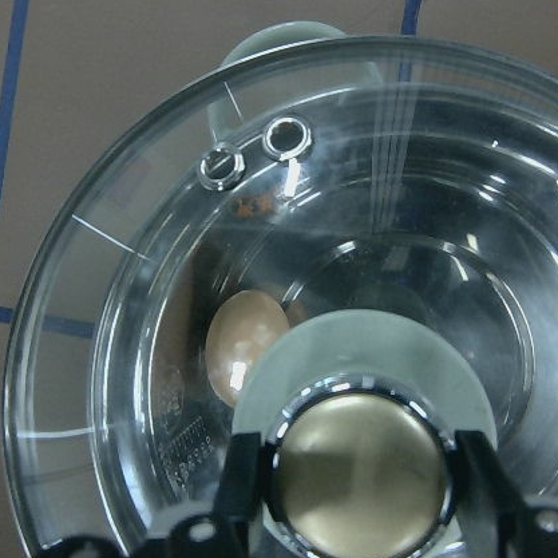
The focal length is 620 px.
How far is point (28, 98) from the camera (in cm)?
38.7
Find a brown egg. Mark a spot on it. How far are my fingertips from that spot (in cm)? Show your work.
Where the fingertips would meet: pixel (357, 470), depth ~ 16.0 cm
Brown egg: pixel (249, 321), depth ~ 29.1 cm
Ahead = object depth - fingertip depth = 29.1 - 16.0 = 13.1 cm
Right of the fingertips ~ -4.2 cm
Down from the fingertips ~ -2.1 cm
Total distance = sqrt(ahead**2 + right**2 + down**2) = sqrt(13.1**2 + (-4.2)**2 + (-2.1)**2) = 13.9 cm
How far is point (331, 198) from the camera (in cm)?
28.2
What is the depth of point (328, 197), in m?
0.281
